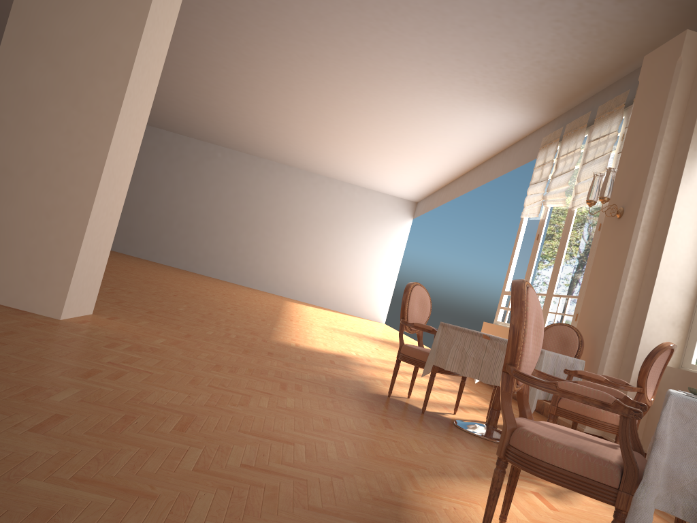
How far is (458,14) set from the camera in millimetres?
6718

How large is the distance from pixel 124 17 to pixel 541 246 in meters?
5.73

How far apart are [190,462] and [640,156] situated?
4.47 m

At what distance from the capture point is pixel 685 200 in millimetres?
4624

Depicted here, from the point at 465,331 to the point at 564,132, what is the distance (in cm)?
505

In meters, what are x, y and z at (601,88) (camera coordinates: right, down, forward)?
(3.18, -2.26, 7.59)

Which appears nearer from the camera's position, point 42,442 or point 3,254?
point 42,442

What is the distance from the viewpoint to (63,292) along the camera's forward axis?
13.7 ft

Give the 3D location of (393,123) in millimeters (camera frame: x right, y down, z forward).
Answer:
(859, -2755, 11454)

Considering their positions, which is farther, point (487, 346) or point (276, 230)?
point (276, 230)

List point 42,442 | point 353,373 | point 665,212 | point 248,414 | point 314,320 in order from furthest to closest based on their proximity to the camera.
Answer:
point 314,320 > point 353,373 > point 665,212 > point 248,414 > point 42,442

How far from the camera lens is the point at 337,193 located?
19038 millimetres

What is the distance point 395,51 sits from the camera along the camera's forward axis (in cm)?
815

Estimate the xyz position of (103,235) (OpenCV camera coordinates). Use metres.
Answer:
(-1.86, -0.25, 4.56)

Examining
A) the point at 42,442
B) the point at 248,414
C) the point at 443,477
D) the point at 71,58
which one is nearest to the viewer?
the point at 42,442

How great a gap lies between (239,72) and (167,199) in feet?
28.2

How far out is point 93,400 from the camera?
2.51 m

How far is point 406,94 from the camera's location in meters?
9.69

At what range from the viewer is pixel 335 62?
917 cm

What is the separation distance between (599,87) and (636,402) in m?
6.38

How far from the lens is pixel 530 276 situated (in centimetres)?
802

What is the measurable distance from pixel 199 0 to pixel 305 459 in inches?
295

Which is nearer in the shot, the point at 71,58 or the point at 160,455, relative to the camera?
the point at 160,455
